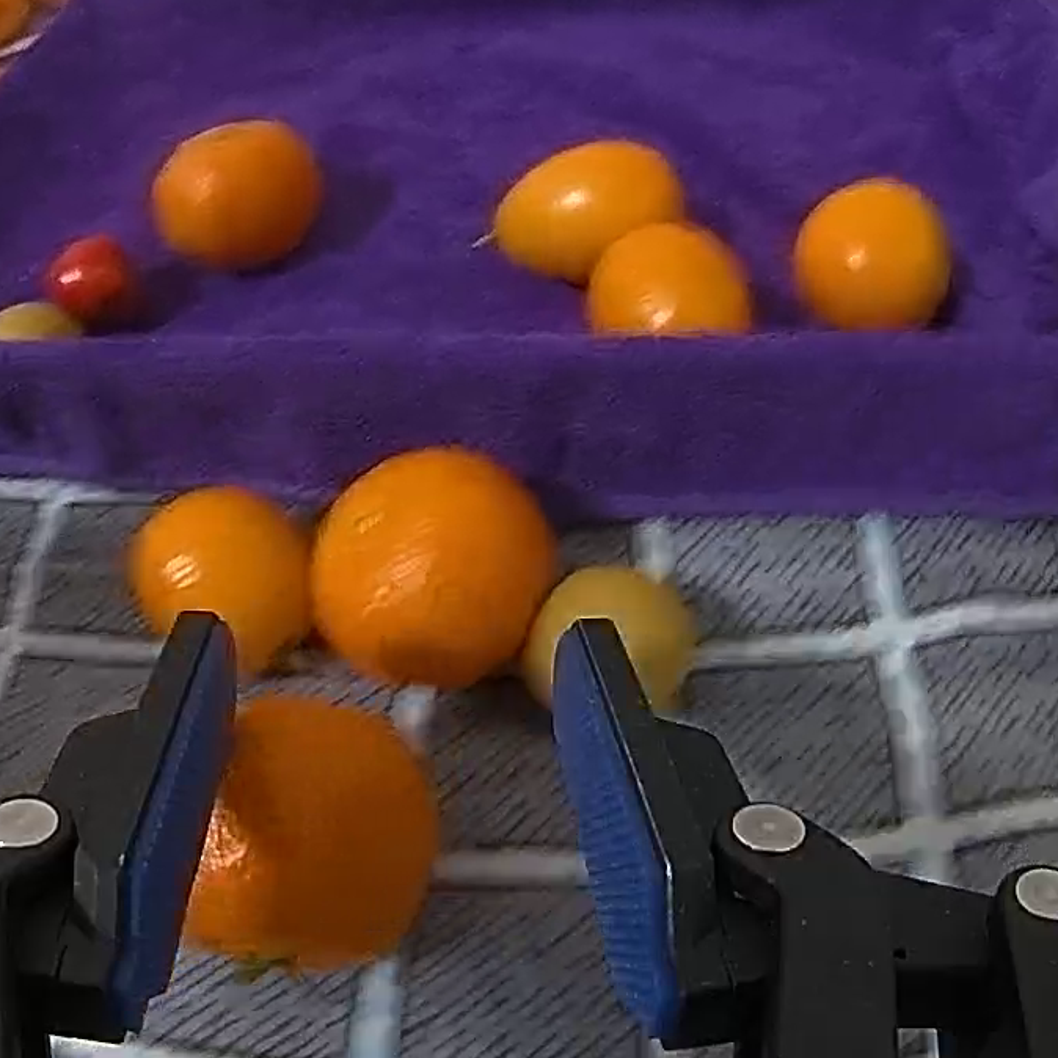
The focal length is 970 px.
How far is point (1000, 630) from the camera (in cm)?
14.2
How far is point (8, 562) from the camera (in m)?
0.196
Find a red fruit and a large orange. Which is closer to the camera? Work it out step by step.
Red fruit: pixel (91, 281), depth ≈ 22.2 cm
Large orange: pixel (222, 550), depth ≈ 15.8 cm
Compare the depths: 15.8 < 22.2
Answer: large orange
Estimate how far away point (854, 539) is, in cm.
16.2
